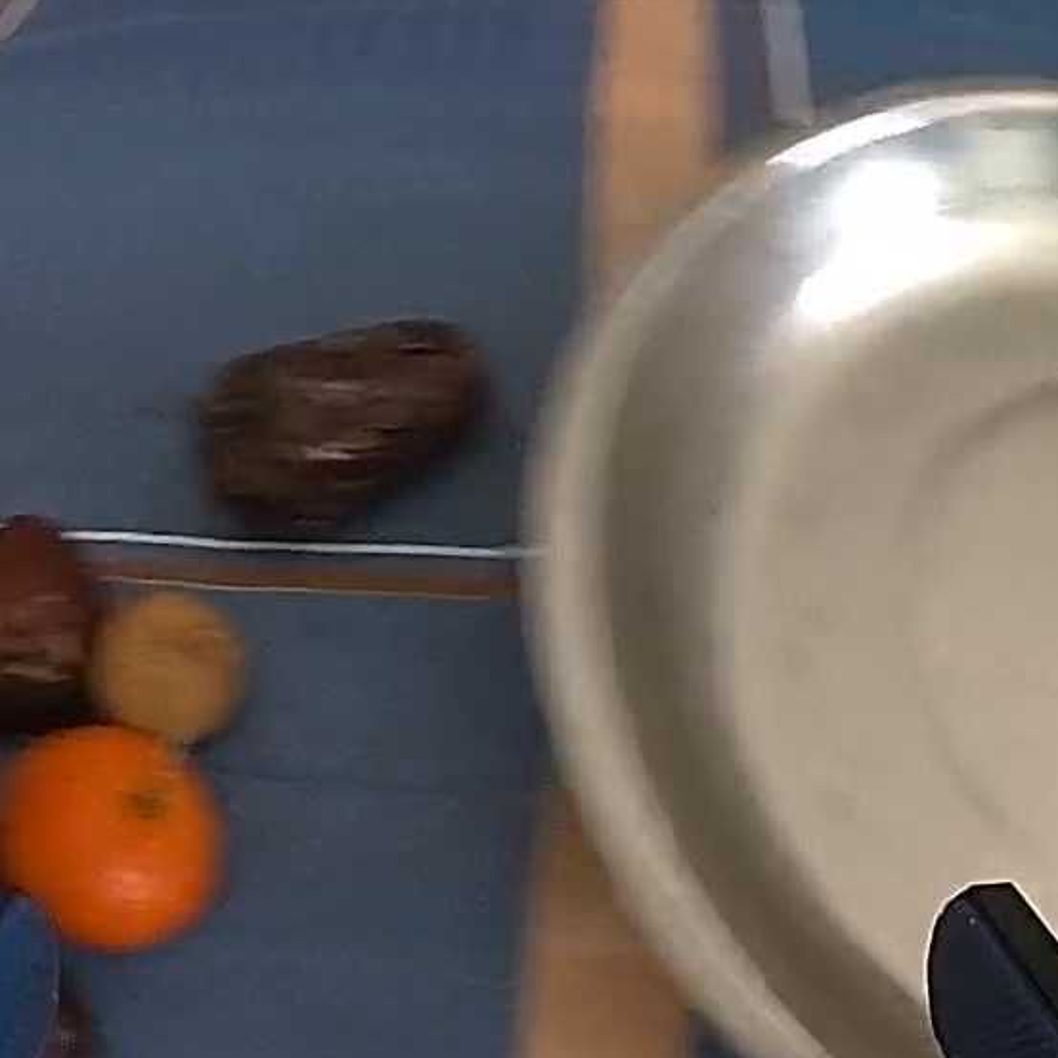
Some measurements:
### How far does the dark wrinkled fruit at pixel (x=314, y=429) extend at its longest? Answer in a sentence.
The object referred to as the dark wrinkled fruit at pixel (x=314, y=429) is roughly 54 mm long.

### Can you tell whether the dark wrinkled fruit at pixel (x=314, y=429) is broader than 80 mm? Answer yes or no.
no

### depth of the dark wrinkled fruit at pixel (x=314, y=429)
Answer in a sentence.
From the viewpoint of this photo, the dark wrinkled fruit at pixel (x=314, y=429) is 202 mm away.

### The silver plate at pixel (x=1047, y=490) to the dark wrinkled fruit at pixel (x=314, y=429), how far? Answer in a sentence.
The silver plate at pixel (x=1047, y=490) and the dark wrinkled fruit at pixel (x=314, y=429) are 139 mm apart.

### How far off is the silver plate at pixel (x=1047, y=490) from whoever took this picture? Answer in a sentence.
The distance from the camera to the silver plate at pixel (x=1047, y=490) is 209 mm.

